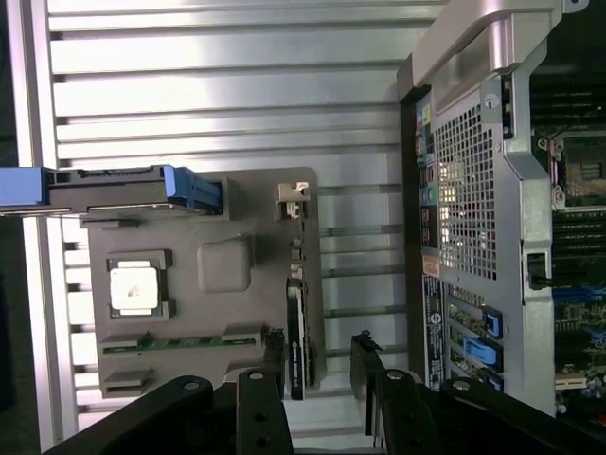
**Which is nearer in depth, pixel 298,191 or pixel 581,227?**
pixel 298,191

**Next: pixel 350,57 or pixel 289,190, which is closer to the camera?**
pixel 289,190

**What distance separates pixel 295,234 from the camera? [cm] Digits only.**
35.7

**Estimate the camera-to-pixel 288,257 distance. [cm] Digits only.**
35.7

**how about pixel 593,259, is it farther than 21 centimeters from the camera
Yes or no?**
yes

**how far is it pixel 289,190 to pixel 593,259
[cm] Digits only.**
31.3

